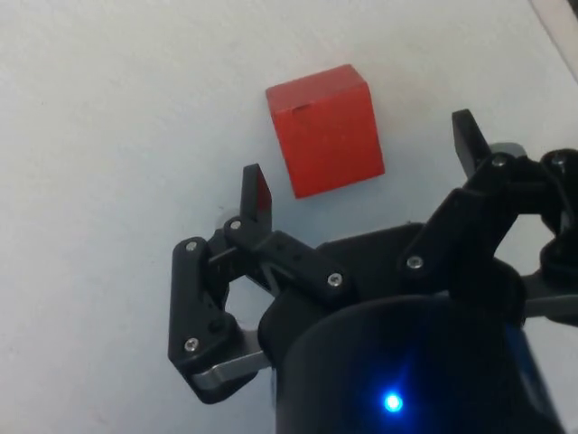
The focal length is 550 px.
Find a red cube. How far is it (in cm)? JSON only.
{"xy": [325, 128], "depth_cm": 27.5}
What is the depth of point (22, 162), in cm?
31.5
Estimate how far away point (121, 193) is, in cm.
33.0
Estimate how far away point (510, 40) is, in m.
0.314
